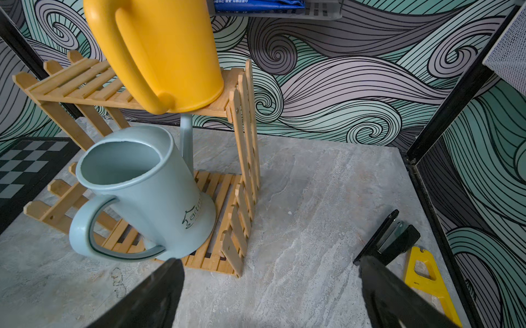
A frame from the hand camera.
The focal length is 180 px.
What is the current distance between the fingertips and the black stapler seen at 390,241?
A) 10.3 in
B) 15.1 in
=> B
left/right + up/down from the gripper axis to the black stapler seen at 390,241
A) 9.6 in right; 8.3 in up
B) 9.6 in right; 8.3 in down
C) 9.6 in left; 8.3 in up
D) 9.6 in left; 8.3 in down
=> B
